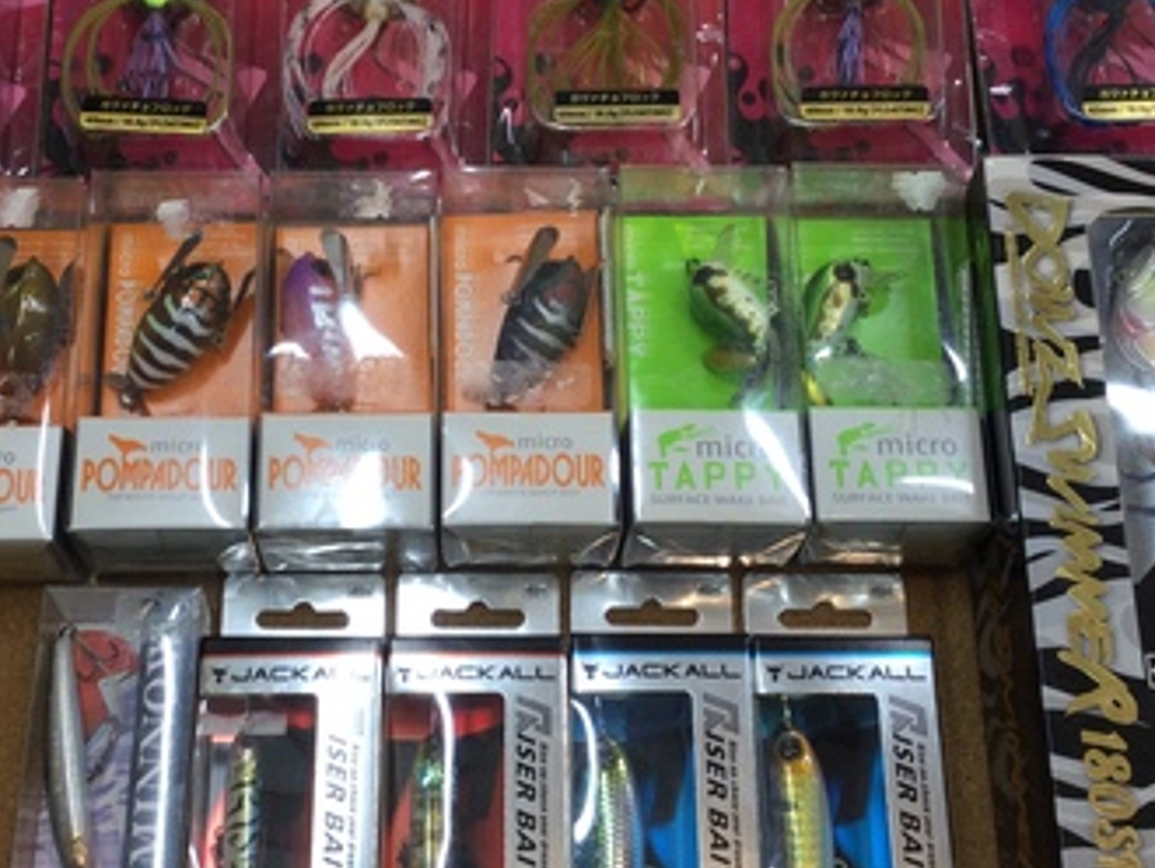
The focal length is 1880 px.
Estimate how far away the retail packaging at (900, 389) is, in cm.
50.0
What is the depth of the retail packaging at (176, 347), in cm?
49.8
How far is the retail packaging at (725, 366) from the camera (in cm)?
51.1
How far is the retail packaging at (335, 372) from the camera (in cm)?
50.9
